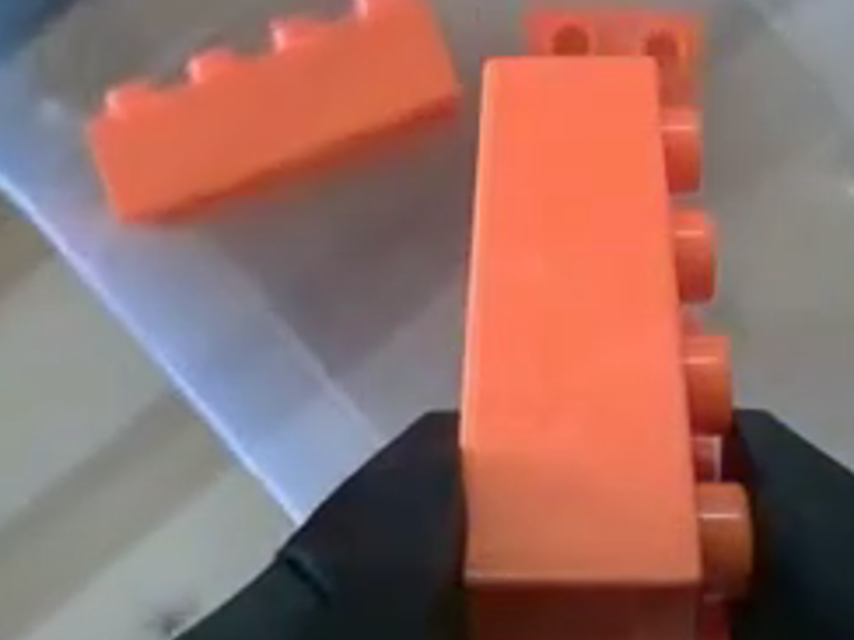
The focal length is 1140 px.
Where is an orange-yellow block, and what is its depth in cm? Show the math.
Location: (274, 113)
Edge pixels: (102, 174), (444, 40)
Span in pixels = √((444 − 102)² + (174 − 40)²) = 367 px
Physical span ≈ 6.3 cm
Distance from the camera = focal length × physical span / span in pixels = 1140 × 6.3 / 367 = 19.6 cm
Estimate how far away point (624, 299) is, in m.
0.103
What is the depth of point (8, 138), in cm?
22.1
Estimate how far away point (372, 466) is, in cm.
9.1
